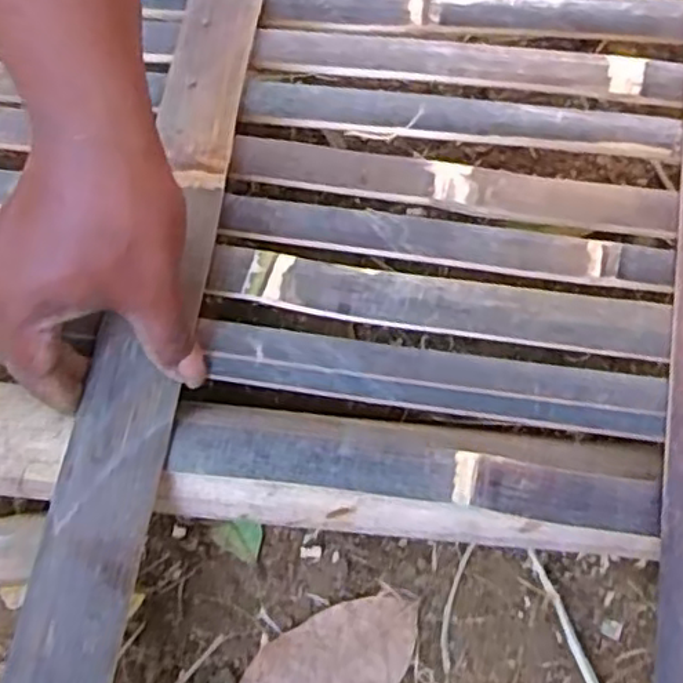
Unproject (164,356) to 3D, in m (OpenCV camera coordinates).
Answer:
(-0.083, 0.007, 0.377)

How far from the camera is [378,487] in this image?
1.237 feet

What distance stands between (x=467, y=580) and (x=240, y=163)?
10.29 inches

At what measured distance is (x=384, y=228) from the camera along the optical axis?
1.379 feet

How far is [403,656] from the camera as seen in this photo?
0.416 m

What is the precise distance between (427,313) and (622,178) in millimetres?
200

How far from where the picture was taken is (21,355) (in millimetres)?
352

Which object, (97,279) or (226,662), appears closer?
(97,279)

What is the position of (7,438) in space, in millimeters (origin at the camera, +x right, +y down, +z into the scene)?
(-167, 49, 405)

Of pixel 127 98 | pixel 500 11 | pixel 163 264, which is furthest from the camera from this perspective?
pixel 500 11

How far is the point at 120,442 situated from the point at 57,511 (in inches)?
1.67

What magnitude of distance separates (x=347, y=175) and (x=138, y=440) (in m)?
0.176

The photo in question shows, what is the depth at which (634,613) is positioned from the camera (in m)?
0.419

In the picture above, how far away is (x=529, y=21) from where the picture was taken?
1.467ft

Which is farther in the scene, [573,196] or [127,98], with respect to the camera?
[573,196]

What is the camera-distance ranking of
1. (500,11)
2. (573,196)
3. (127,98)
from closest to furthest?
(127,98)
(573,196)
(500,11)

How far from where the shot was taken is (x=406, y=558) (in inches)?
17.30

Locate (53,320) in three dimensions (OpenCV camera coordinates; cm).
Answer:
(-12.4, -0.9, 34.6)

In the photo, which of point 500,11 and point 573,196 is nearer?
point 573,196

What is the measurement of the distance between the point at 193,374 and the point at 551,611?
0.227 metres

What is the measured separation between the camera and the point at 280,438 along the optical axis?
15.29 inches

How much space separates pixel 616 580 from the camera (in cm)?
42.5

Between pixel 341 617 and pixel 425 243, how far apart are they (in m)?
0.205
